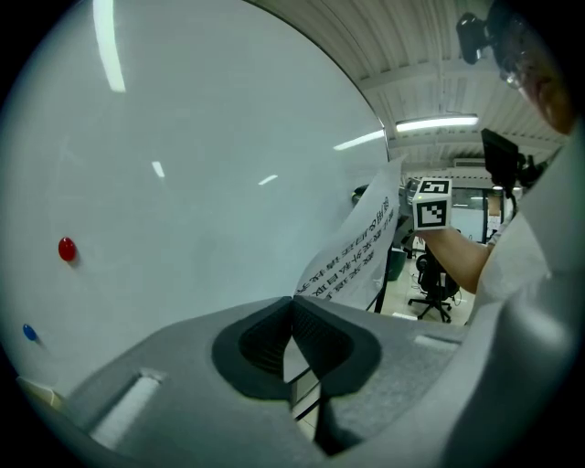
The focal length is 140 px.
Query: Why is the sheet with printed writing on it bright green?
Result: The sheet with printed writing is not green; it is white with dark text.
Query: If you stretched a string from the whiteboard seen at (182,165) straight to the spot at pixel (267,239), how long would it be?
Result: 4.7 in
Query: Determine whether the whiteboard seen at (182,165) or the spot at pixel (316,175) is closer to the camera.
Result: the whiteboard seen at (182,165)
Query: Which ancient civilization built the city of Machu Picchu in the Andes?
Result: Machu Picchu was built by the Inca civilization.
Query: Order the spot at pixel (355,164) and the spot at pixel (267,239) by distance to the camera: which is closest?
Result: the spot at pixel (267,239)
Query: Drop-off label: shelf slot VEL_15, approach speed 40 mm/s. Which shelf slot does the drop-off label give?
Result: The drop-off label gives shelf slot VEL_15.
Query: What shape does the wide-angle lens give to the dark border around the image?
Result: The dark border is rounded, leaving the corners of the image black.
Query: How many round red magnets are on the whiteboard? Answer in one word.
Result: One
